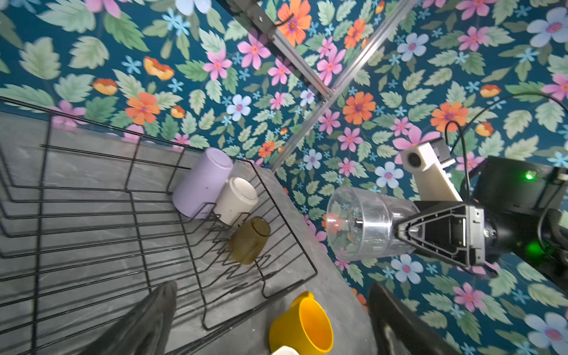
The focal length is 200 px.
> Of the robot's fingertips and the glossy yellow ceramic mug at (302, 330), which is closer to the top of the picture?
the robot's fingertips
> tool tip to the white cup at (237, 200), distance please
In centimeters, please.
35.7 cm
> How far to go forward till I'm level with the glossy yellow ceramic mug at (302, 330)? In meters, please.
0.123 m
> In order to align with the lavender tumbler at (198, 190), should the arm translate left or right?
left
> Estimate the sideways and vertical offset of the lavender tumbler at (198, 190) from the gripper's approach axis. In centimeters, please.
left: 14.2 cm / down: 10.4 cm
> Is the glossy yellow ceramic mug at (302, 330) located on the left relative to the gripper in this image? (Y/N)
N
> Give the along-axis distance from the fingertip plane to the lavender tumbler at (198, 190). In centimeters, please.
28.1 cm
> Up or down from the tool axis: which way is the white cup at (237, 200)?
down
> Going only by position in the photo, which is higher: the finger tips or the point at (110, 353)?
the finger tips
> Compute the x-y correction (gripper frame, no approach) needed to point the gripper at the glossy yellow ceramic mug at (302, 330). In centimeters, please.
right: 5.2 cm / down: 26.2 cm
